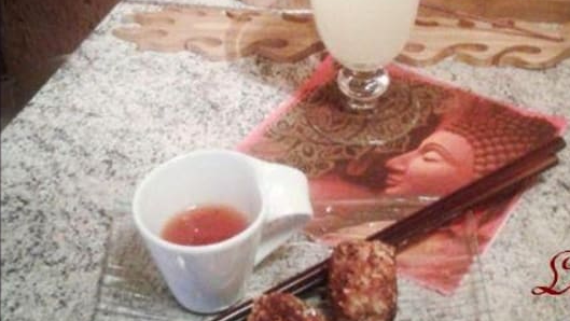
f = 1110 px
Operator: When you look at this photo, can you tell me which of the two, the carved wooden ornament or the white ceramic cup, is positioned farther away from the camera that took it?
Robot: The carved wooden ornament.
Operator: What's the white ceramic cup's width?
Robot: About 7.8 cm.
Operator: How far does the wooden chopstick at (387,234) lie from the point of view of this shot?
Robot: About 53.2 cm.
